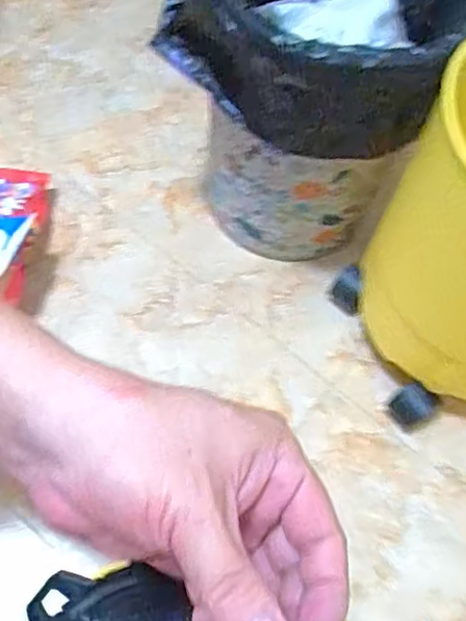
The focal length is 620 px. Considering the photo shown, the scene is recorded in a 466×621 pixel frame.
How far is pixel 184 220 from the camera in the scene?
0.725 meters

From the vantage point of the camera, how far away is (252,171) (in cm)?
59.8

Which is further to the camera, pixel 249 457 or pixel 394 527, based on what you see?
pixel 394 527

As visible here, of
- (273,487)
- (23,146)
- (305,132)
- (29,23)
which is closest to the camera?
(273,487)

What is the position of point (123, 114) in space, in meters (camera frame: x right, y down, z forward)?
(-0.140, -0.247, 0.790)

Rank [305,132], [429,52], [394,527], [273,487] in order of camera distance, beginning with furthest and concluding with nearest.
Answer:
[394,527], [305,132], [429,52], [273,487]

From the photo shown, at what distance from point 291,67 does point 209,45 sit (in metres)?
0.084

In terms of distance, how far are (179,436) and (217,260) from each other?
0.497m

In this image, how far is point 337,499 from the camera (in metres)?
0.591

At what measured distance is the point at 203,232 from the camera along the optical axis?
2.361ft

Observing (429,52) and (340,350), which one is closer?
(429,52)

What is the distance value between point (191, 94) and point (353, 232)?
0.294m

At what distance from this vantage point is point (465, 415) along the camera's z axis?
2.077 ft

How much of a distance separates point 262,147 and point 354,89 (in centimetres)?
10.7

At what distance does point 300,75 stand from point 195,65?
112 mm

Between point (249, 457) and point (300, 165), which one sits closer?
point (249, 457)

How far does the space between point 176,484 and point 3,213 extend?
1.724 feet

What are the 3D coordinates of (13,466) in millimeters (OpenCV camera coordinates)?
(-83, 59, 229)

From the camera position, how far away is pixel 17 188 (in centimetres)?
65.5

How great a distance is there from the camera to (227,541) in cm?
20.2

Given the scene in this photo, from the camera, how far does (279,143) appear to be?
544 millimetres

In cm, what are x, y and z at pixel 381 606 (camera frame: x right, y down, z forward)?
(13.2, 26.5, 55.5)

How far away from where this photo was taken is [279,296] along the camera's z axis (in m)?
0.684
